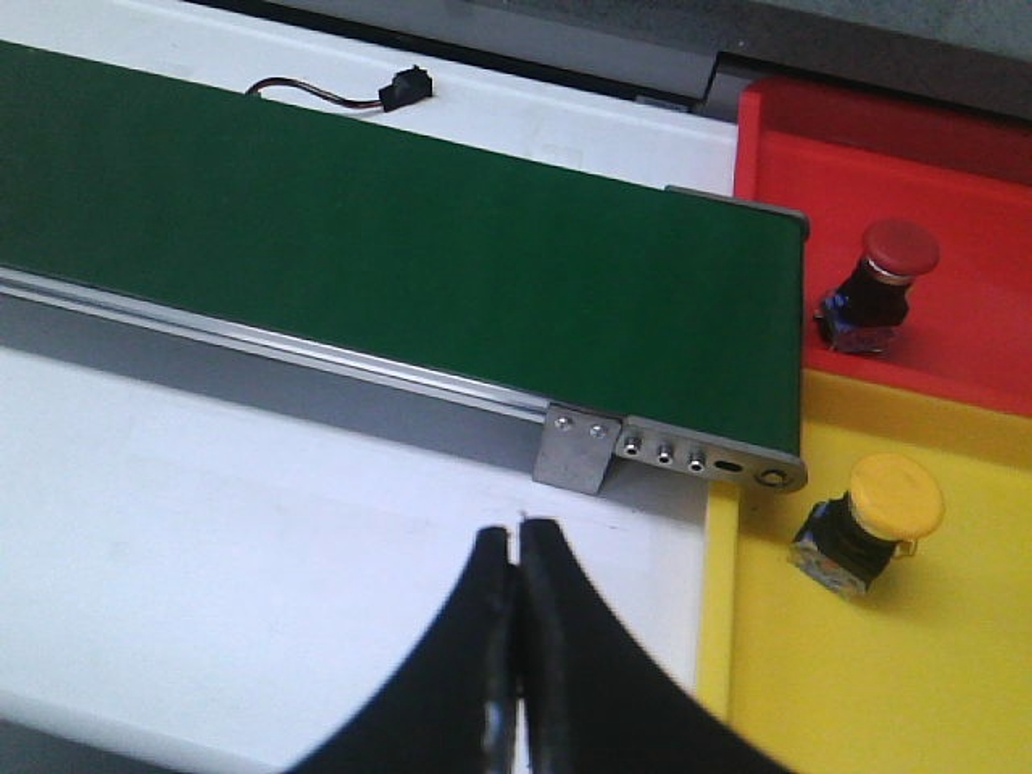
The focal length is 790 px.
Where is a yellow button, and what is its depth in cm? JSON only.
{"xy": [871, 516], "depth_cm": 31.8}
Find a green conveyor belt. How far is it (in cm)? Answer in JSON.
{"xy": [405, 260], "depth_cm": 38.2}
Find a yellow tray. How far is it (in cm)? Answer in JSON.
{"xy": [903, 679], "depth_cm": 35.4}
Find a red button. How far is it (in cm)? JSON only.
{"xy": [879, 282], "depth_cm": 41.0}
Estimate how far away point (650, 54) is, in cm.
56.3
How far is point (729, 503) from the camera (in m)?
0.367
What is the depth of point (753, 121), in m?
0.532
